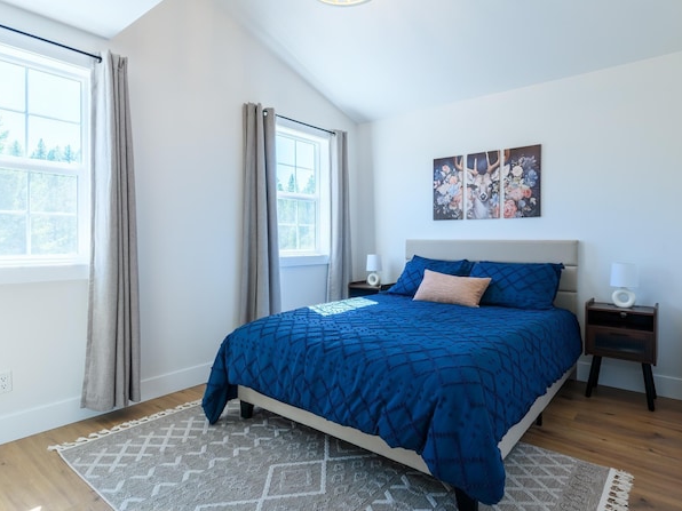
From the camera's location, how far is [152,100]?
9.93ft

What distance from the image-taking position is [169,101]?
3.13 m

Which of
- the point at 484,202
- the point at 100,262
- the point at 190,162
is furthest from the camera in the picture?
the point at 484,202

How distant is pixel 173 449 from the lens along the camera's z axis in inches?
89.5

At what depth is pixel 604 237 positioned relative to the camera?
10.8ft

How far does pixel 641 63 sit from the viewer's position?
10.2 ft

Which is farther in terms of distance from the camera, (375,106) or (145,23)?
(375,106)

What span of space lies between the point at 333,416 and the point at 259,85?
2.93 meters

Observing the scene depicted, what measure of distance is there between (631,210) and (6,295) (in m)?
4.15

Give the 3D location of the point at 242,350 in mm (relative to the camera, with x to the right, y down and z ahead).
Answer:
(-570, 548, 2459)

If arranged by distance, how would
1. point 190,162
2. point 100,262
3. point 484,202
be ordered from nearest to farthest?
point 100,262 < point 190,162 < point 484,202

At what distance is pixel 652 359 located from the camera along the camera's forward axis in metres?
2.80

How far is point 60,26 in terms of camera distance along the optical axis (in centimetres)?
257

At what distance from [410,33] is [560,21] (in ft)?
3.34

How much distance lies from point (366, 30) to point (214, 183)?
1.68 m

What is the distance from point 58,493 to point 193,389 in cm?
135

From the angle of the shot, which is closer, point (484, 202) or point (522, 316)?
point (522, 316)

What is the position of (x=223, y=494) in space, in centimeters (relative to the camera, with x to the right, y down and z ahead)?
(-51, 105, 187)

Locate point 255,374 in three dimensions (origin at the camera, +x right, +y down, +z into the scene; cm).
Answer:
(-47, 66, 237)

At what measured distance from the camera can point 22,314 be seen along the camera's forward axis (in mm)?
2468

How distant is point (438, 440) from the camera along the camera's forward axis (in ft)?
5.28

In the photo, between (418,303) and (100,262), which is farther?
(418,303)

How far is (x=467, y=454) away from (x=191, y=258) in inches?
97.3
